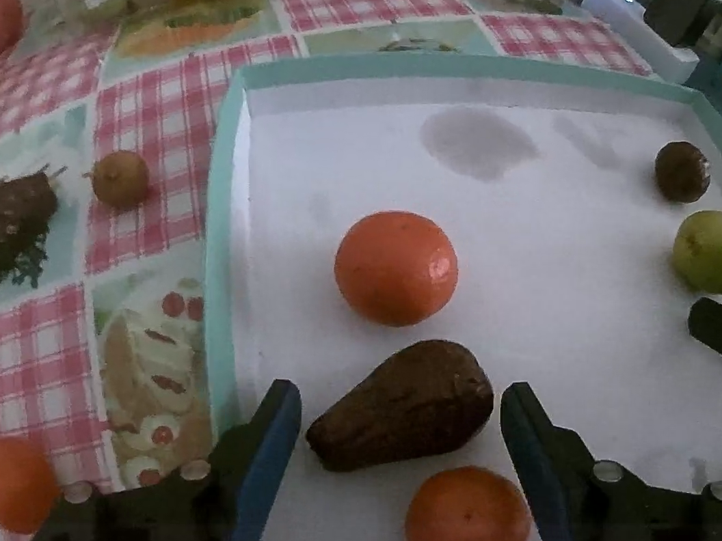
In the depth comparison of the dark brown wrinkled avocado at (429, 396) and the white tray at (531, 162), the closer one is the dark brown wrinkled avocado.
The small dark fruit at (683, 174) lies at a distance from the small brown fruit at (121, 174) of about 27 cm.
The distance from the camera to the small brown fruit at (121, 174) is 14 cm.
